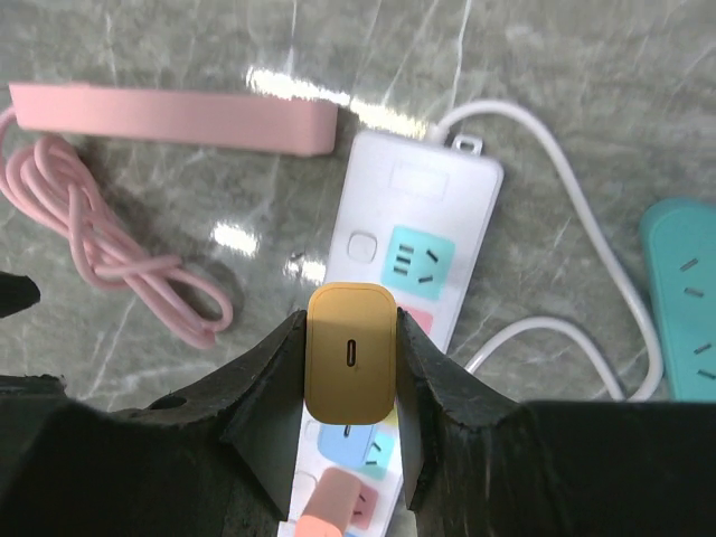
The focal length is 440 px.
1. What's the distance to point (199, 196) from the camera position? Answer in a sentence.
The photo places point (199, 196) at a depth of 29.6 cm.
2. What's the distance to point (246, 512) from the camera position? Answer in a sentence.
The photo places point (246, 512) at a depth of 7.7 cm.
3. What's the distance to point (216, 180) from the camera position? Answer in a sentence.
The photo places point (216, 180) at a depth of 29.0 cm.
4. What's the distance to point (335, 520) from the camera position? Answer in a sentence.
The photo places point (335, 520) at a depth of 25.6 cm.
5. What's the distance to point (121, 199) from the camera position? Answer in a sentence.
The photo places point (121, 199) at a depth of 31.4 cm.
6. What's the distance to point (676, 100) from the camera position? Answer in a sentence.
The photo places point (676, 100) at a depth of 21.2 cm.
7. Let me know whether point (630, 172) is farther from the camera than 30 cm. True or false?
false
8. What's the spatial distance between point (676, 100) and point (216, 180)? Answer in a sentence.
The estimated distance from point (216, 180) to point (676, 100) is 26.3 cm.
